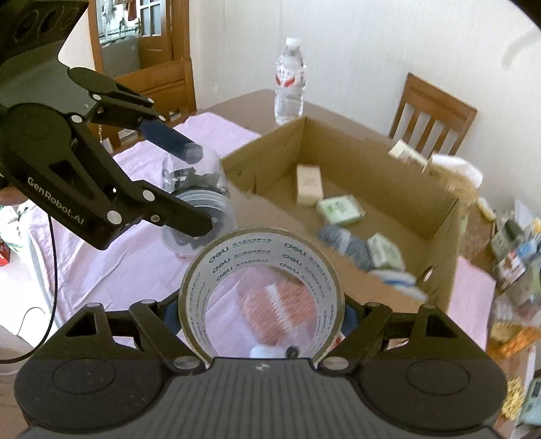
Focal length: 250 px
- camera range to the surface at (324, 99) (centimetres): 131.4
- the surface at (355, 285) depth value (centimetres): 22.2
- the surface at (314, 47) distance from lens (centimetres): 112.8
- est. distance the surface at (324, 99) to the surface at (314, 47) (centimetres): 33.1
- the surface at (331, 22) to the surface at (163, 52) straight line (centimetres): 151.3
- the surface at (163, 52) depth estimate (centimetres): 168.6
